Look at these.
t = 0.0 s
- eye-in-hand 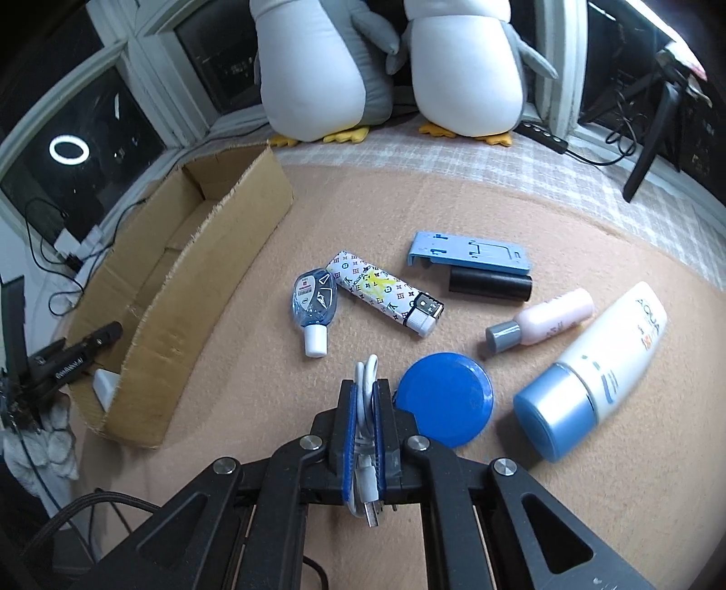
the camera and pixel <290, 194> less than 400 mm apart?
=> yes
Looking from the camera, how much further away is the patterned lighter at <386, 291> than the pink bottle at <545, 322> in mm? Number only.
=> 38
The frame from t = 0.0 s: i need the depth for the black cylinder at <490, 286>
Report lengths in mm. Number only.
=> 153
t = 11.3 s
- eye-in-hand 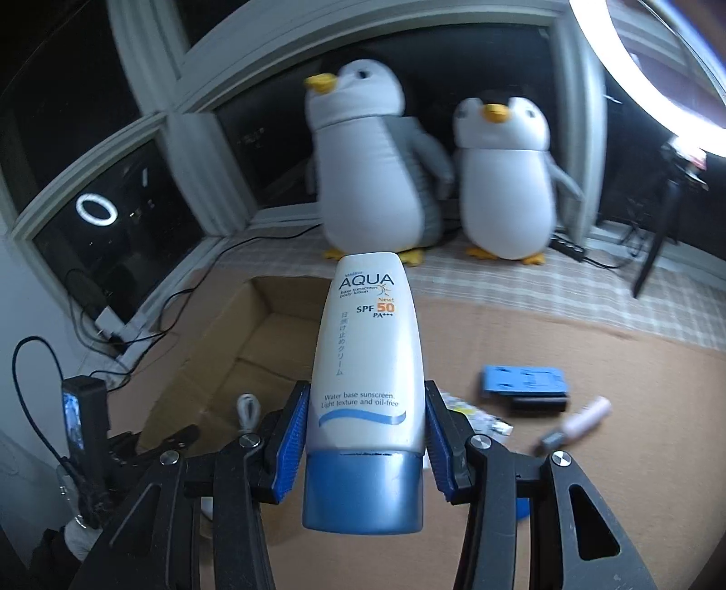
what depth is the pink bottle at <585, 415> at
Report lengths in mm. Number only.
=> 163
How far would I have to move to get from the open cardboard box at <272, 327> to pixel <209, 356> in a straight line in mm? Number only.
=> 90
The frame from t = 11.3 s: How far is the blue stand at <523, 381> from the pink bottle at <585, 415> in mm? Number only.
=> 66
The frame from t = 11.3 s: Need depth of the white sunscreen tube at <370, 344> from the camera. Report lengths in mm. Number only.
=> 108
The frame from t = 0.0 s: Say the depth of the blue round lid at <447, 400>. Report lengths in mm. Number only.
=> 128
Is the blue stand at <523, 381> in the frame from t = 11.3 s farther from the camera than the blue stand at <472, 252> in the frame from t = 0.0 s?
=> yes
